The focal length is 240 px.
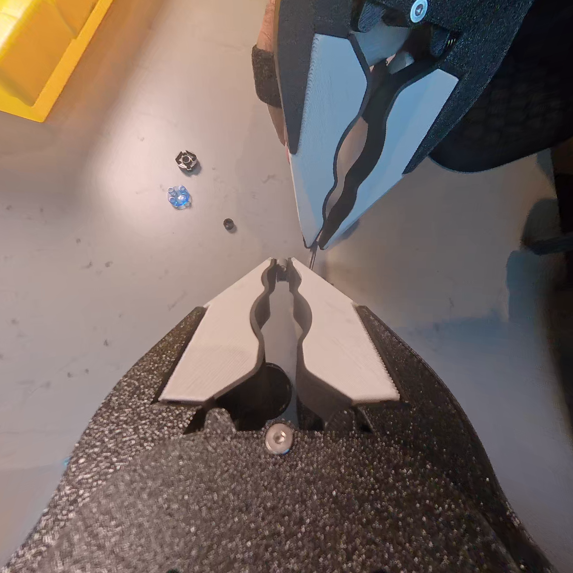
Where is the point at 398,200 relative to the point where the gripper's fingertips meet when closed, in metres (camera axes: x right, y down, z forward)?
(0.093, -0.057, 0.047)

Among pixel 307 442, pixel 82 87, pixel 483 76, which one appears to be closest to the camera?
pixel 307 442

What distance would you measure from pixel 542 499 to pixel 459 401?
0.268ft

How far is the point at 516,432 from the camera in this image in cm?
17.2

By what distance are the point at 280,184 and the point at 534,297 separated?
22.3cm

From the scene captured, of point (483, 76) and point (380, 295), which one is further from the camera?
point (380, 295)

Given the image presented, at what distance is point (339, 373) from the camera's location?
0.071 m

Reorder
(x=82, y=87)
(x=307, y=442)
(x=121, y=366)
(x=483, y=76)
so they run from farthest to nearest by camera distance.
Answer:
(x=82, y=87), (x=121, y=366), (x=483, y=76), (x=307, y=442)

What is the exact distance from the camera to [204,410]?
2.46 inches

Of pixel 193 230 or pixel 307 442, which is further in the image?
pixel 193 230

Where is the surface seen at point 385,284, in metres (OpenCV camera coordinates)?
(0.076, -0.002, 0.185)

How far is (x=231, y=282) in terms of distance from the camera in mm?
175

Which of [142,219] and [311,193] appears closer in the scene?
[311,193]

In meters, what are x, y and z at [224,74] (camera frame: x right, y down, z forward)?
(-0.053, -0.182, 0.206)

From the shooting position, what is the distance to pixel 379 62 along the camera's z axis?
0.373ft

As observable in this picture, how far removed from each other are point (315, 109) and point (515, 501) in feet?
0.888

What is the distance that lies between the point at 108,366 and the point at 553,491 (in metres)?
0.315

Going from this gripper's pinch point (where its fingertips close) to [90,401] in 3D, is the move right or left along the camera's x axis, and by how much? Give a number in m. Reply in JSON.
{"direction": "left", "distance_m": 0.124}

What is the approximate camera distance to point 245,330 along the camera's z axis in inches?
3.37

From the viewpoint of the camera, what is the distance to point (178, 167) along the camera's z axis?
0.613 feet

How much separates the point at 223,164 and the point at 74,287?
139 millimetres

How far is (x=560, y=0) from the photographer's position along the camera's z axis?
7.31 inches

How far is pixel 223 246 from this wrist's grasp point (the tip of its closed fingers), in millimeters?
56

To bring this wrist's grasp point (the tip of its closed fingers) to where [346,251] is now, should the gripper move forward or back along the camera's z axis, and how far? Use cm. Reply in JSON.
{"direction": "forward", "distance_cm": 3.5}

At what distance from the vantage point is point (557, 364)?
0.185m

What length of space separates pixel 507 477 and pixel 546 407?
0.194 ft

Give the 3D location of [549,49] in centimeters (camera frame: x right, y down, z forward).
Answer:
(22.4, -20.2, 20.5)
